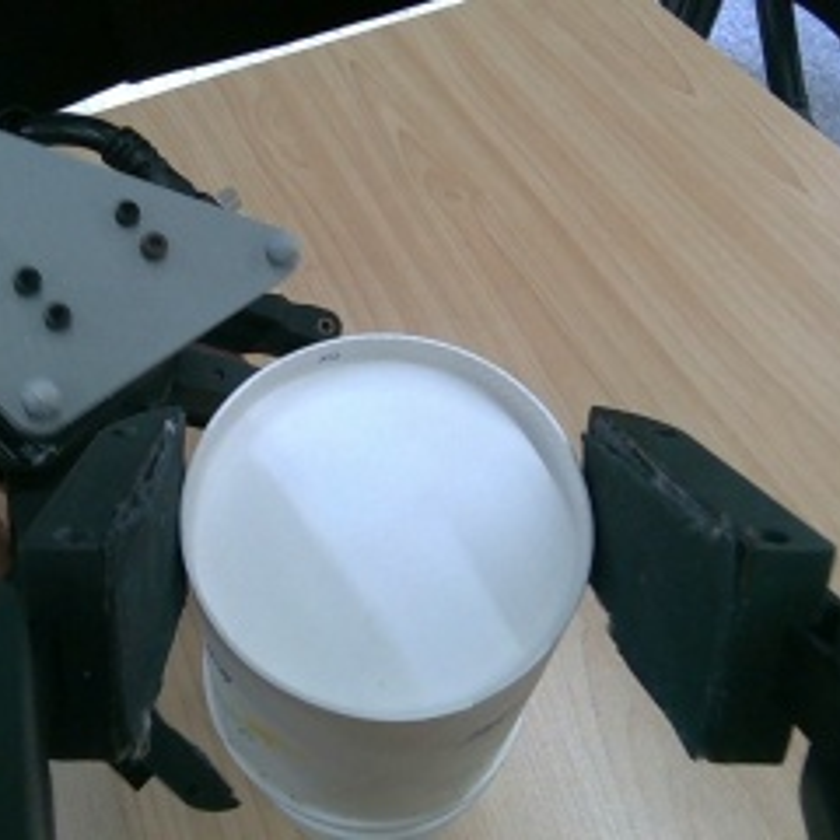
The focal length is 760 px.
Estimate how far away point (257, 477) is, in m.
0.09
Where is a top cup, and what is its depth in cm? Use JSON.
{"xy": [383, 540], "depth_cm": 9.0}
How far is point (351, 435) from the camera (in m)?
0.10
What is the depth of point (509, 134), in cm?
42.9
